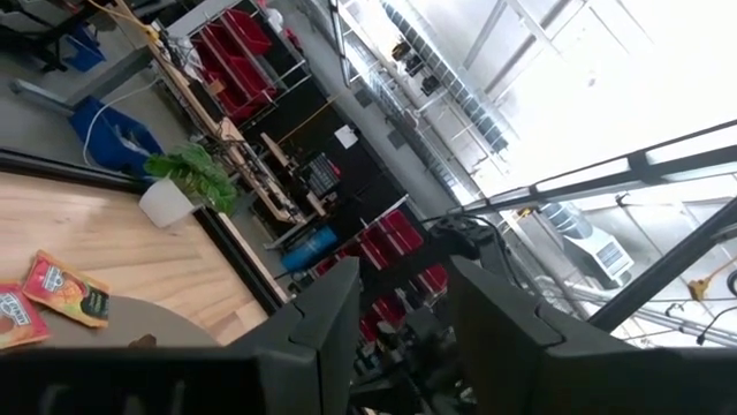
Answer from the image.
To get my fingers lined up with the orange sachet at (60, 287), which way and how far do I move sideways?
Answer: left 299mm
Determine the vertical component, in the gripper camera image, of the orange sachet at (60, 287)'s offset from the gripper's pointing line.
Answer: down 128mm
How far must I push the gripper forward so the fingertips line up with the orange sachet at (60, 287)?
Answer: approx. 199mm
